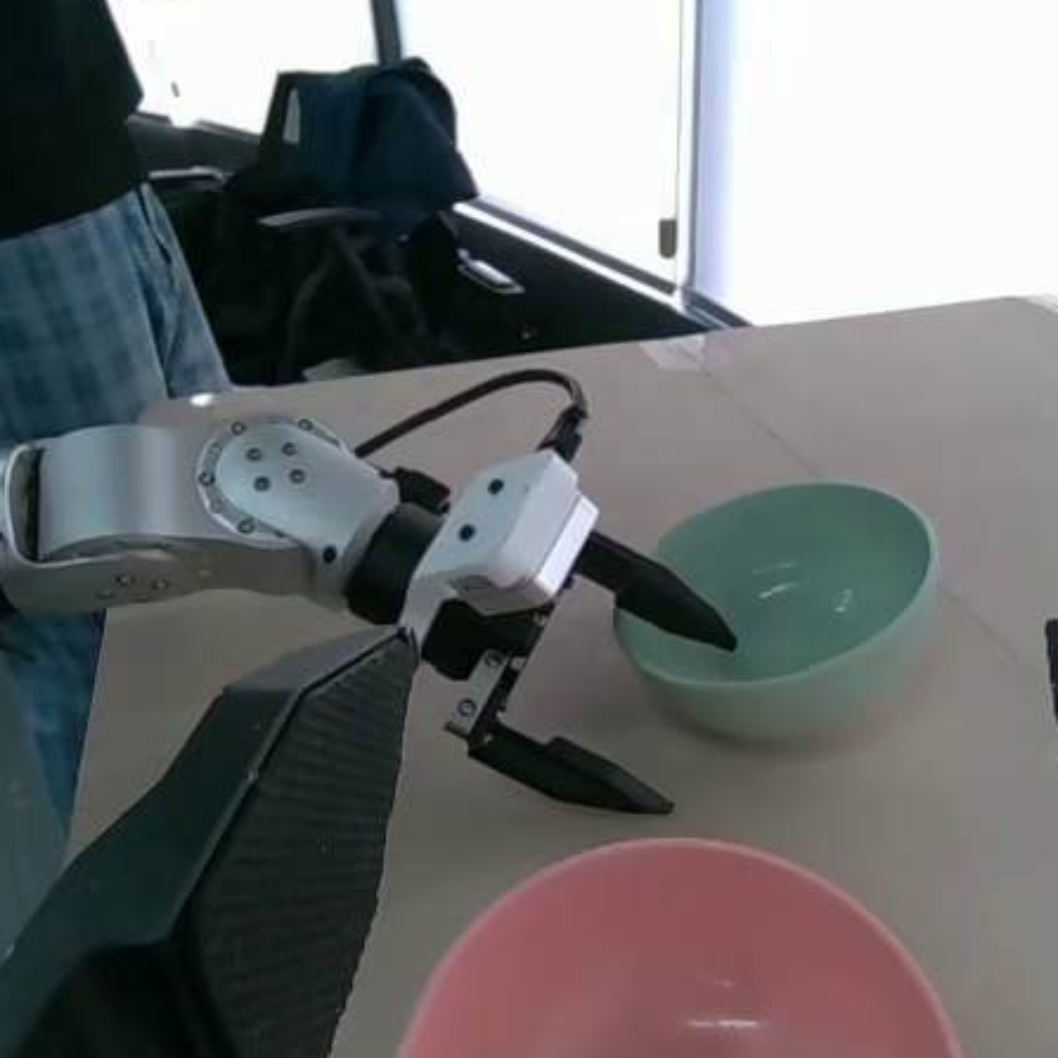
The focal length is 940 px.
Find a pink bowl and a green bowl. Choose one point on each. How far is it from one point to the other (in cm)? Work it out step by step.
Pink bowl: pixel (661, 978), depth ≈ 27.1 cm
Green bowl: pixel (817, 573), depth ≈ 41.7 cm
Gap across the image ≈ 13.5 cm
Depth gap = 41.7 - 27.1 = 14.6 cm
Distance = √(gap across the image² + depth gap²) = √(13.5² + 14.6²) = 19.9 cm
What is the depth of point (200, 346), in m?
0.871
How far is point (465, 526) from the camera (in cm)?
30.3
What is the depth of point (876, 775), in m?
0.349
